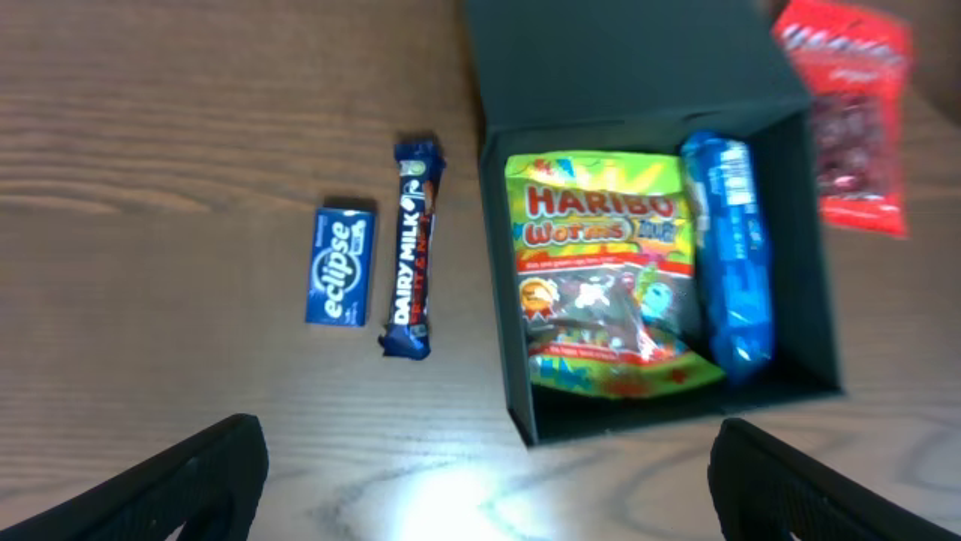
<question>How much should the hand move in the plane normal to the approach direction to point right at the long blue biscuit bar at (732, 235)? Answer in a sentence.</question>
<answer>To center the long blue biscuit bar at (732, 235) on the tool axis, the gripper moves 16.6 cm to the right and 4.9 cm down.</answer>
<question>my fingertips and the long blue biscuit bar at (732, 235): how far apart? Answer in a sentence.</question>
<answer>The long blue biscuit bar at (732, 235) is 28.8 cm away.</answer>
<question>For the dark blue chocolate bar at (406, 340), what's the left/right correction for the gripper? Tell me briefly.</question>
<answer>Approximately 5.1 cm to the left.</answer>
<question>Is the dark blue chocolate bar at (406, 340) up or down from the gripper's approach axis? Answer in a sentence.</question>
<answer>In the tool frame, the vertical direction toward the dark blue chocolate bar at (406, 340) is down.</answer>
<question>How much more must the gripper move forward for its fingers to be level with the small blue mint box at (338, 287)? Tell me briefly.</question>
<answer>Around 21.2 cm to go.</answer>
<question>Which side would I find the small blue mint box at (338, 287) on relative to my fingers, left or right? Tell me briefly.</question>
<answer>The small blue mint box at (338, 287)? left.</answer>
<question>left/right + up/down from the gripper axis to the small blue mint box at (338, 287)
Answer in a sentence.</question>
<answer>To center the small blue mint box at (338, 287) on the tool axis, the gripper moves 9.5 cm to the left and 7.9 cm down.</answer>
